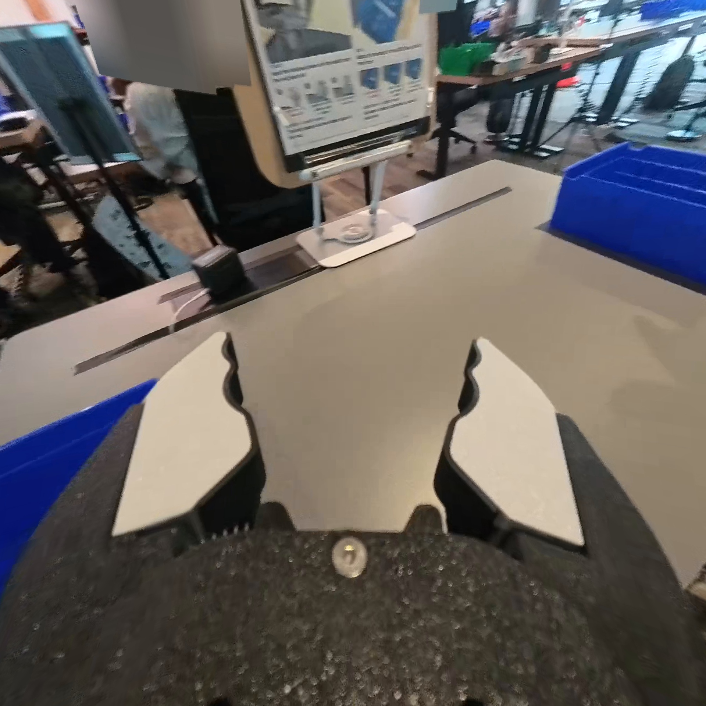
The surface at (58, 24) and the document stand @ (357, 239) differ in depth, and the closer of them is the document stand @ (357, 239).
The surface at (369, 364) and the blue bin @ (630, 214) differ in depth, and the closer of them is the surface at (369, 364).
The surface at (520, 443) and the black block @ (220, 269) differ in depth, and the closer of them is the surface at (520, 443).
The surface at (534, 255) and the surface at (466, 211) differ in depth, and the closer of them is the surface at (534, 255).
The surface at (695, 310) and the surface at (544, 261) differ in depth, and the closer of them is the surface at (695, 310).
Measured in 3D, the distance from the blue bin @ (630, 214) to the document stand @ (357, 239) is 464 millimeters.
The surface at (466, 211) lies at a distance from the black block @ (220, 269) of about 549 millimeters.
